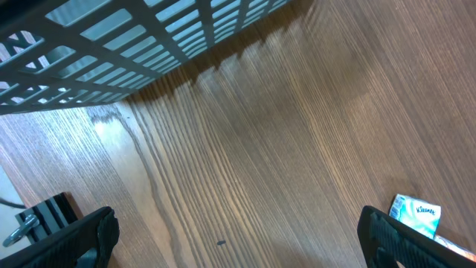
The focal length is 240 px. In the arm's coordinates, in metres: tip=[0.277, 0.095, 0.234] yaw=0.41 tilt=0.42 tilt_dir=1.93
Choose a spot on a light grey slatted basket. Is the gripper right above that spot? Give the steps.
Light grey slatted basket: at (88, 48)
Where the gripper would land: (233, 153)
Offset right in the image ≈ -0.085 m
Offset up in the image ≈ 0.081 m
Image right, in the arm's axes = (cos(yaw), sin(yaw)) = (cos(0.41), sin(0.41)) = (0.917, 0.399)
Image up, in the arm's axes = (-sin(yaw), cos(yaw)) = (-0.399, 0.917)
Move = offset right × image right + offset up × image up = -0.085 × (0.917, 0.399) + 0.081 × (-0.399, 0.917) = (-0.110, 0.040) m
Goal = tip + move = (0.277, 0.095) + (-0.110, 0.040) = (0.167, 0.135) m
Length of the move = √((-0.110)² + 0.040²) = 0.117 m
Lined up (within 0.02 m)? 0.117 ≥ 0.02, so no
